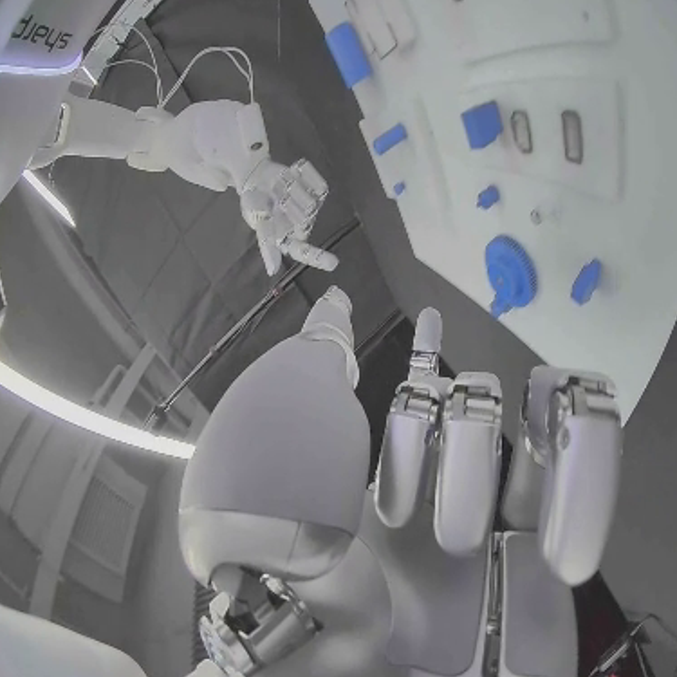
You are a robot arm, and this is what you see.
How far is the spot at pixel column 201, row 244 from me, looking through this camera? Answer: roughly 1.078 meters
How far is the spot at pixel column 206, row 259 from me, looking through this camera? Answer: roughly 1.106 meters
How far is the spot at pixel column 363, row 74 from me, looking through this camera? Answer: roughly 0.219 meters
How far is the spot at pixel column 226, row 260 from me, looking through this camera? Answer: roughly 1.133 meters
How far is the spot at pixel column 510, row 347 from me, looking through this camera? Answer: roughly 0.275 meters
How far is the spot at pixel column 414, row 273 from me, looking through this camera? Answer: roughly 0.559 meters
